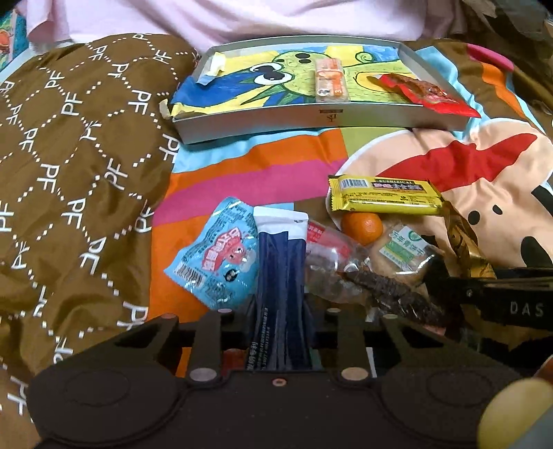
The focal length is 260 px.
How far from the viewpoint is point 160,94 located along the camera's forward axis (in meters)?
0.27

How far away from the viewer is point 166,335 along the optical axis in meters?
0.08

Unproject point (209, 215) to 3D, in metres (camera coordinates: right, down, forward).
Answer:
(-0.064, -0.021, 0.227)

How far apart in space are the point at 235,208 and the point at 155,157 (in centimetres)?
12.6

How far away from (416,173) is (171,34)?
459 millimetres

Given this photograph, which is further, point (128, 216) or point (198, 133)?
point (198, 133)

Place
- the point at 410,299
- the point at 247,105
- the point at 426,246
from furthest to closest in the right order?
the point at 247,105 → the point at 426,246 → the point at 410,299

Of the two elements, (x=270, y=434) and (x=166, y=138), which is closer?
(x=270, y=434)

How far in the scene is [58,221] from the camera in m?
0.19

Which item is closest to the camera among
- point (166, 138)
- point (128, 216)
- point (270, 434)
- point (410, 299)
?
point (270, 434)

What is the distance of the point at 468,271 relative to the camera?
0.15 metres

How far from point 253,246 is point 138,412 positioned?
17.0cm

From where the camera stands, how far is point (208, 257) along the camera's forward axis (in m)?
0.20

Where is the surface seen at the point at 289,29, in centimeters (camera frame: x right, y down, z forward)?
(1.8, -37.4, 35.1)

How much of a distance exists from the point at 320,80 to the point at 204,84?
0.16m

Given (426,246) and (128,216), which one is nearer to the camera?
(426,246)

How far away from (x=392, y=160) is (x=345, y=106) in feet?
0.24

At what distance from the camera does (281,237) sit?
17.4cm

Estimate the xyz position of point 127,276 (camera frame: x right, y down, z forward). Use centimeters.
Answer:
(-13.1, 3.3, 19.4)

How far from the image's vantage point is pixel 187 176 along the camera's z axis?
266 mm

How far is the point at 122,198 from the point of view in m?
0.22

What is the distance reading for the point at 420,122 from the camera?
0.802ft

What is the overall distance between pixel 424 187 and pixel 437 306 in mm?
121
